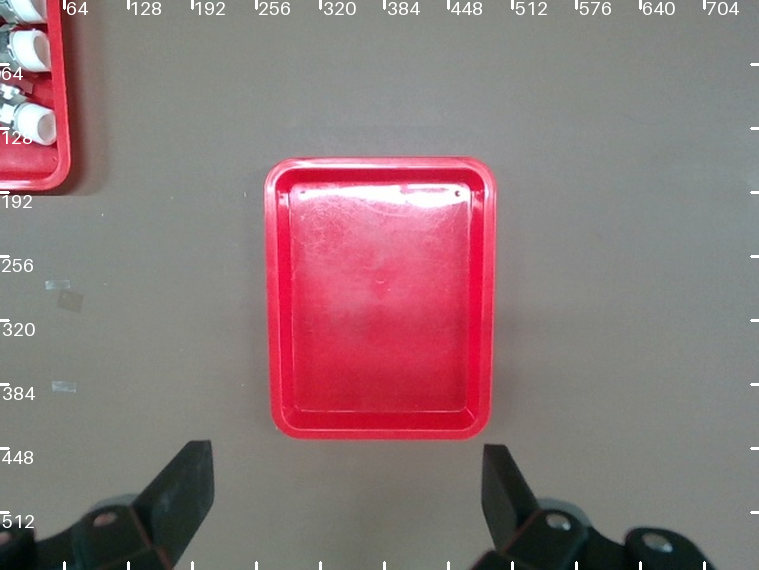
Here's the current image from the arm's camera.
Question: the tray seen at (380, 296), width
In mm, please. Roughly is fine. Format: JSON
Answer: {"result_mm": 265}

